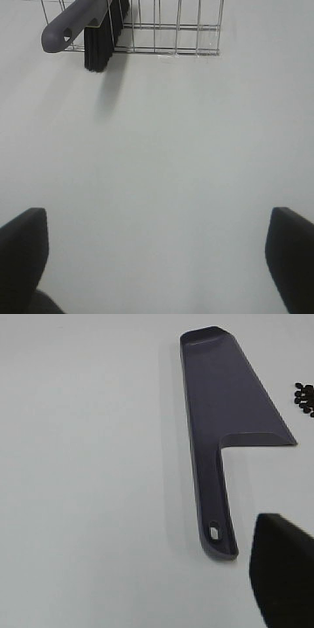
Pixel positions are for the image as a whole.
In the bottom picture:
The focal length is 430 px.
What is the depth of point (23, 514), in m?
0.43
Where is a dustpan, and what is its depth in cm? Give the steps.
Position in the image: (225, 415)
Edges: (189, 446), (293, 436)
Apparent size = sqrt((293 - 189)**2 + (446 - 436)**2) = 104 px
Physical size ~ 11.9 cm
Distance from the camera = focal length * physical size / apparent size = 430 * 11.9 / 104 = 49.2 cm
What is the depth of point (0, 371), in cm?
58.3
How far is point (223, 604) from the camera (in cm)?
36.4
